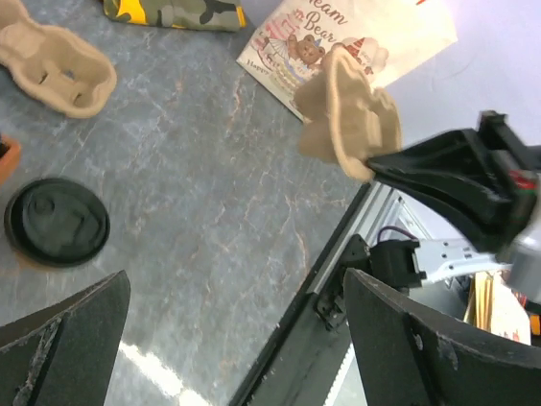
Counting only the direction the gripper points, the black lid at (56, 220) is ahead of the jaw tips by 138 mm.
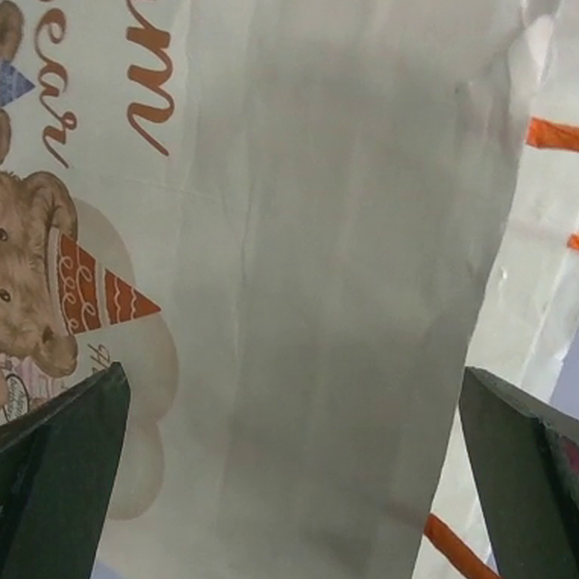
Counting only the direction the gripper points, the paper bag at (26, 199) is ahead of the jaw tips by 49 mm.
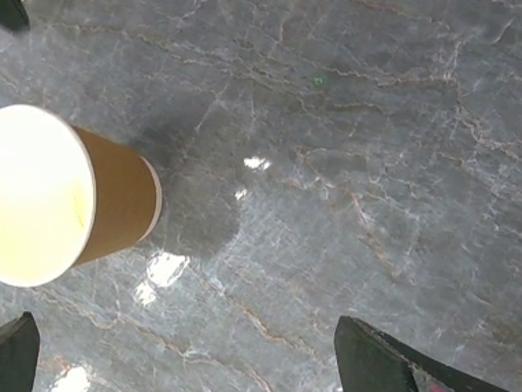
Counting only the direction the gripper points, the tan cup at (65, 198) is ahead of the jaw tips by 172 mm.
